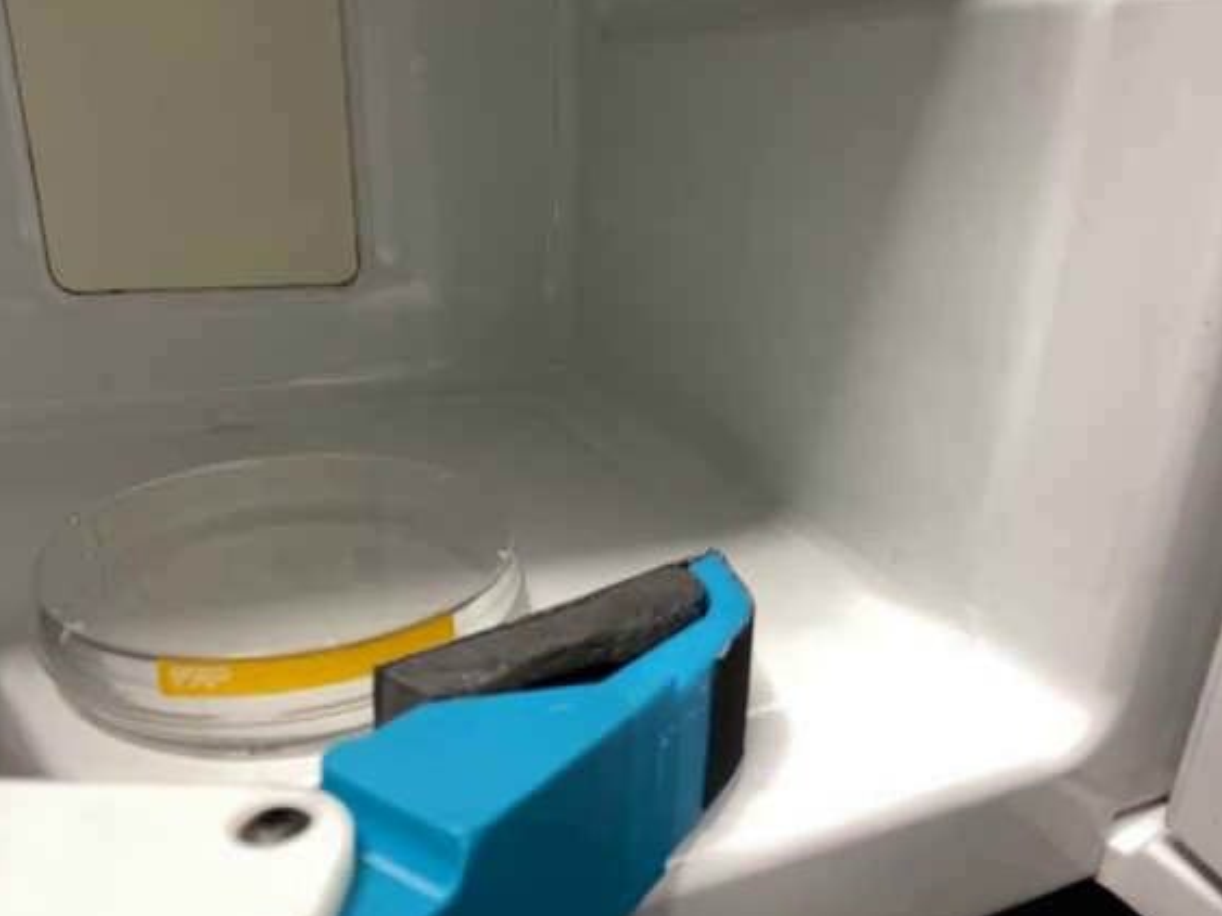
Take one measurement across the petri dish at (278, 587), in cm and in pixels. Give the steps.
Physical span ~ 8.8 cm
Edges: (38, 633), (520, 572)
Span in pixels = sqrt((520 - 38)**2 + (633 - 572)**2) = 486 px
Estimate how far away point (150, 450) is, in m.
0.314
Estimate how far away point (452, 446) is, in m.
0.326
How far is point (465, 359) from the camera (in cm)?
38.5
